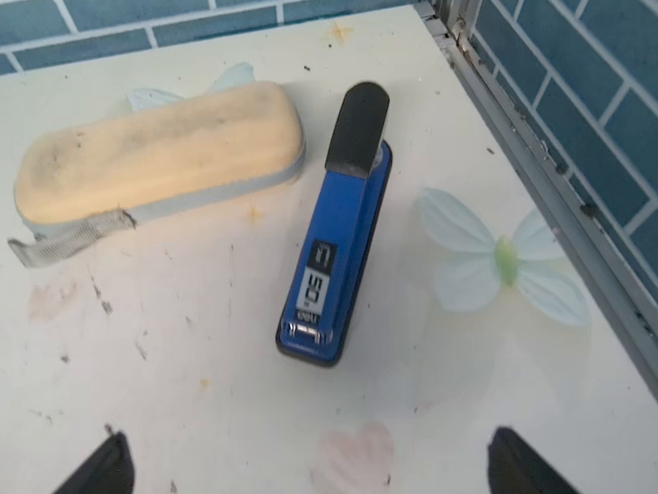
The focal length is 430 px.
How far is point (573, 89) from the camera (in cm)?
33.9
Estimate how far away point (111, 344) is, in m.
0.246
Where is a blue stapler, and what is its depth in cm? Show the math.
Pixel: (343, 240)
Opposite edges: (304, 361), (381, 87)
Span in the image = sqrt((381 - 304)^2 + (361 - 87)^2) = 285 px
Physical span: about 15.9 cm
Distance from the camera = focal length * physical span / span in the image = 430 * 15.9 / 285 = 24.0 cm
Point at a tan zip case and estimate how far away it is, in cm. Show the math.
Pixel: (160, 154)
Opposite edges: (18, 210), (296, 111)
Span in the image = sqrt((296 - 18)^2 + (210 - 111)^2) = 295 px
Physical span: about 18.0 cm
Distance from the camera = focal length * physical span / span in the image = 430 * 18.0 / 295 = 26.2 cm
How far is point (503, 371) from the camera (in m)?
0.233
